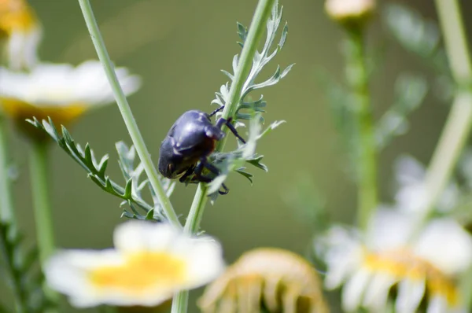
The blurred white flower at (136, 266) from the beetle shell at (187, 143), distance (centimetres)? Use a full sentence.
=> Measured in 3D, the distance from the blurred white flower at (136, 266) to the beetle shell at (187, 143) is 3.1 centimeters.
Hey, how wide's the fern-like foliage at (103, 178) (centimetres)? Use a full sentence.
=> The real width of the fern-like foliage at (103, 178) is roughly 1.0 centimeters.
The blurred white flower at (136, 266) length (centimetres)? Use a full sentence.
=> The length of the blurred white flower at (136, 266) is about 3.6 centimeters.
